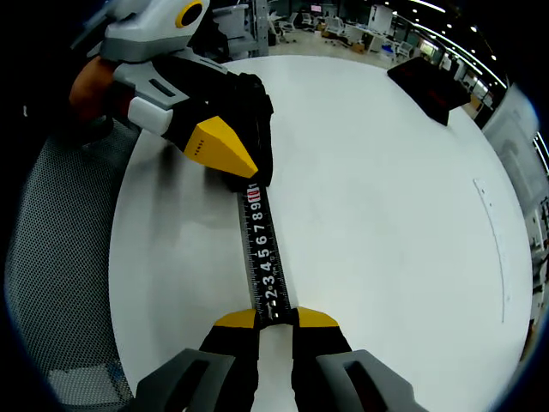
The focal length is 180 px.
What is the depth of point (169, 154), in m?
0.190
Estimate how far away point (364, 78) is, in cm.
28.6
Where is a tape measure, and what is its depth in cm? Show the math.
Location: (263, 266)
Endpoints: (245, 258), (278, 251)
Span in the image = sqrt((278 - 245)^2 + (258 - 251)^2) = 34 px
Actual span ≈ 2.3 cm
Distance = focal length * actual span / span in the image = 180 * 2.3 / 34 = 12.2 cm
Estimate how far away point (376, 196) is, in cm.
16.3
